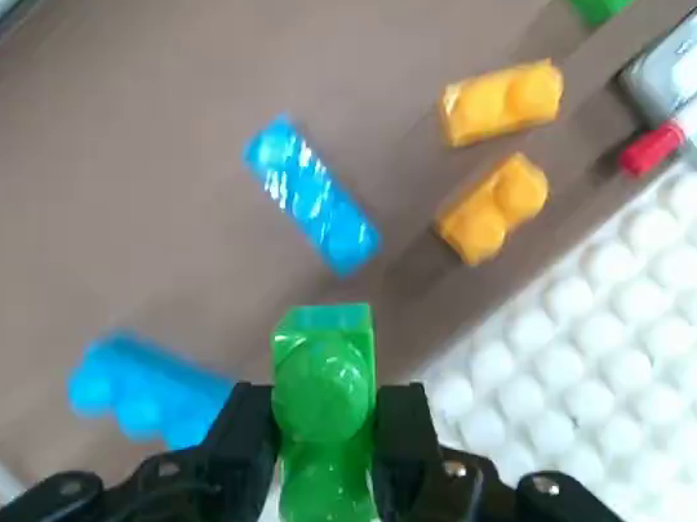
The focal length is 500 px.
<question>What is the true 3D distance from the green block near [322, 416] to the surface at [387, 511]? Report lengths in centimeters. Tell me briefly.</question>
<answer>2.6 centimeters</answer>
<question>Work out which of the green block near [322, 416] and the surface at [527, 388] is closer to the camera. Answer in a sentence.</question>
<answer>It's the green block near [322, 416].</answer>
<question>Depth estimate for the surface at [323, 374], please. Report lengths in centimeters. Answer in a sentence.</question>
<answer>It's about 12.0 centimeters away.</answer>
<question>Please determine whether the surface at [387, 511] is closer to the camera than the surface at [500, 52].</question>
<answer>Yes</answer>
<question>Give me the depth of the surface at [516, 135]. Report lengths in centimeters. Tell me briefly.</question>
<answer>Estimated at 32.2 centimeters.</answer>
